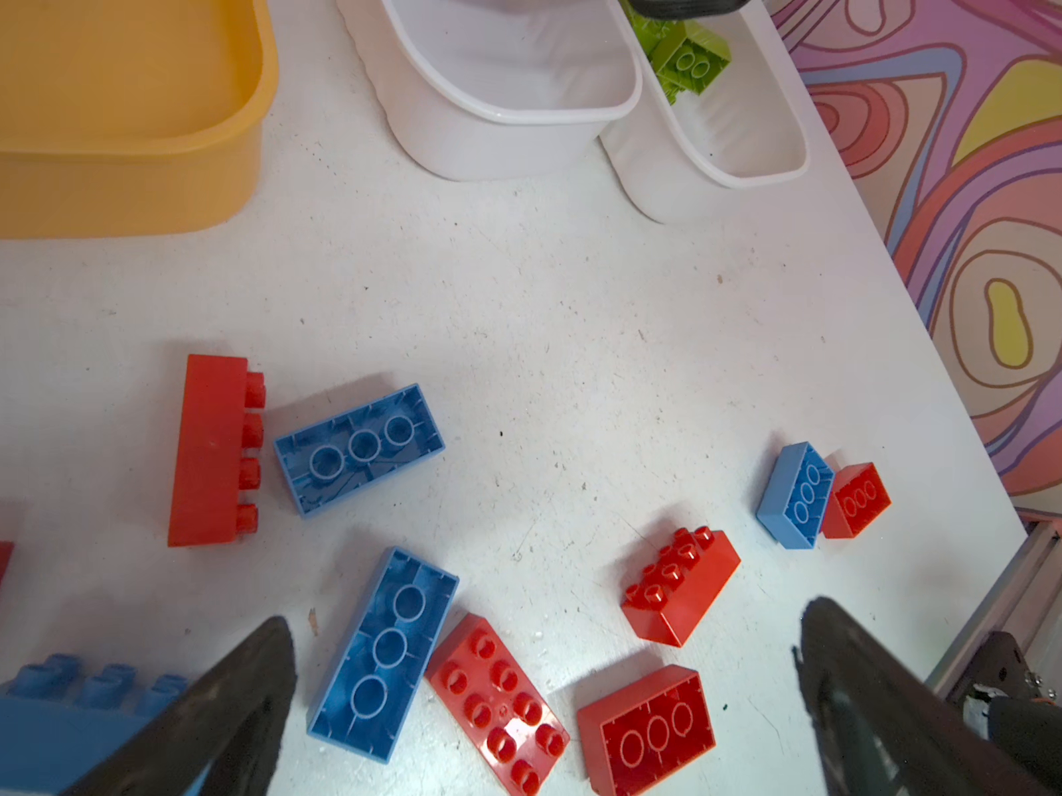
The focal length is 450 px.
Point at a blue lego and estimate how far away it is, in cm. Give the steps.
Position in the image: (358, 711)
Endpoints: (347, 638), (424, 669)
Apparent span = √((424 - 347)² + (669 - 638)²) = 83 px
Real span ≈ 3.3 cm
Distance from the camera = focal length × real span / apparent span = 450 × 3.3 / 83 = 17.9 cm
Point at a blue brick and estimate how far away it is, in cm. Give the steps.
Position in the image: (796, 495)
Endpoints: (780, 543), (814, 449)
Apparent span = √((814 - 780)² + (543 - 449)²) = 100 px
Real span ≈ 7.0 cm
Distance from the camera = focal length × real span / apparent span = 450 × 7.0 / 100 = 31.5 cm
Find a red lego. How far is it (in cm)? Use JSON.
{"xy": [513, 728], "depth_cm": 18.6}
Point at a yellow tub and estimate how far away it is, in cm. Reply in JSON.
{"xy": [62, 117], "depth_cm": 19.4}
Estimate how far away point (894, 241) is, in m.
0.57
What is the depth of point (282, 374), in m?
0.20
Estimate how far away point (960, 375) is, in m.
0.54
